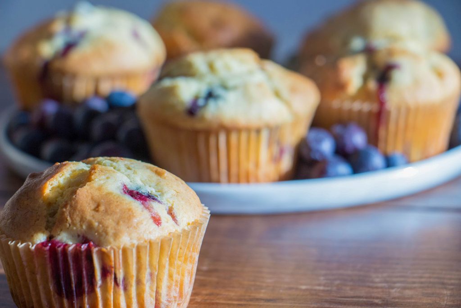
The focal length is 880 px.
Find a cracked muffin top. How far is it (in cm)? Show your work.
Location: (227, 93)
Endpoints: (140, 98), (317, 90)
Size in pixels = √((317 − 140)² + (98 − 90)²) = 177 px
Physical size ≈ 7.1 cm
Depth = focal length × physical size ÷ size in pixels = 880 × 7.1 ÷ 177 = 35.3 cm
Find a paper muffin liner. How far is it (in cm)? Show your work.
Location: (228, 151)
Endpoints: (150, 150), (296, 151)
Size in pixels = √((296 − 150)² + (151 − 150)²) = 146 px
Physical size ≈ 6.0 cm
Depth = focal length × physical size ÷ size in pixels = 880 × 6.0 ÷ 146 = 36.2 cm
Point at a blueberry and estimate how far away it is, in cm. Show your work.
Location: (110, 150)
Endpoints: (92, 149), (131, 151)
Size in pixels = √((131 − 92)² + (151 − 149)²) = 39 px
Physical size ≈ 1.6 cm
Depth = focal length × physical size ÷ size in pixels = 880 × 1.6 ÷ 39 = 36.1 cm
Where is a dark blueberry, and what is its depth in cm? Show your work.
Location: (331, 168)
Endpoints: (310, 171), (350, 166)
Size in pixels = √((350 − 310)² + (171 − 166)²) = 40 px
Physical size ≈ 1.6 cm
Depth = focal length × physical size ÷ size in pixels = 880 × 1.6 ÷ 40 = 35.2 cm
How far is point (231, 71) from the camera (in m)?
0.361
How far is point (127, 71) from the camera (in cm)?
42.1
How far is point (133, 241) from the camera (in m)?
0.255
